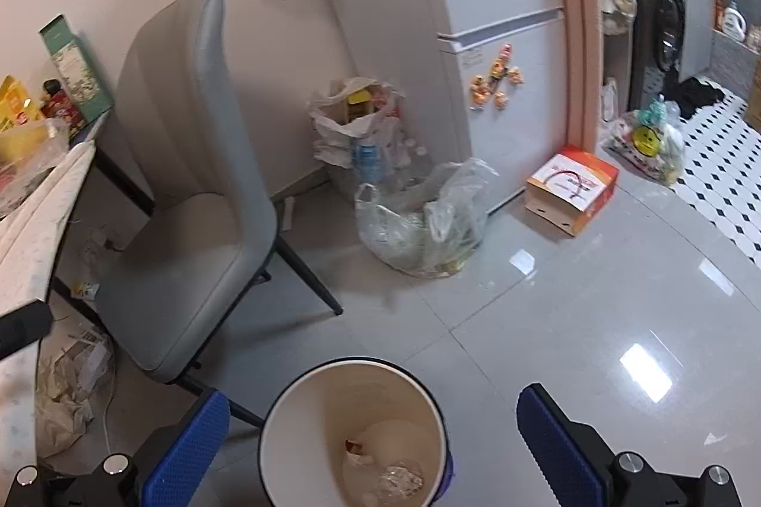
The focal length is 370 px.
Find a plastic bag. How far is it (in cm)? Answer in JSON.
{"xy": [425, 228], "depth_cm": 87.6}
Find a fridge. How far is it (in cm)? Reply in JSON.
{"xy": [446, 16], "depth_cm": 59.5}
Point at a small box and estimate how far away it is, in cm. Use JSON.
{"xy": [574, 183], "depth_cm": 92.8}
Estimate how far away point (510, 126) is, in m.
0.87
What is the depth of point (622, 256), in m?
0.88
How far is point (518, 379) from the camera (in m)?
0.79
